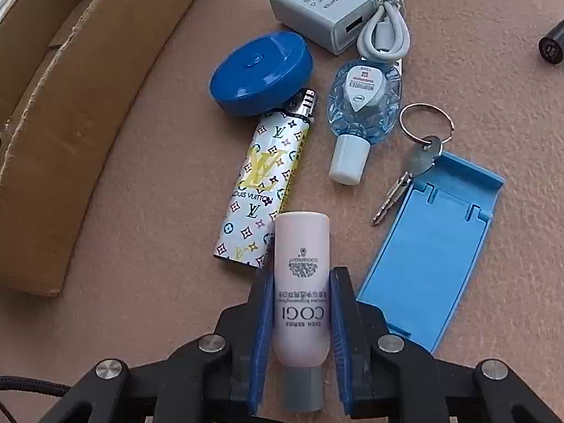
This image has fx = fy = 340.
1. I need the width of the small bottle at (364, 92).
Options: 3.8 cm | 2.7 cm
2.7 cm
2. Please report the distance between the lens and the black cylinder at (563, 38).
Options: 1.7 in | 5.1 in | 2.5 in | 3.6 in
5.1 in
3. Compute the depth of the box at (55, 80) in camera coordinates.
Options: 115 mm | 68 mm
115 mm
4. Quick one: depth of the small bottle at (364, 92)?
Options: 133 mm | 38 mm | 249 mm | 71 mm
133 mm
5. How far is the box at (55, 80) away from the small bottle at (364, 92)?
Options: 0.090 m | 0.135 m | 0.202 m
0.135 m
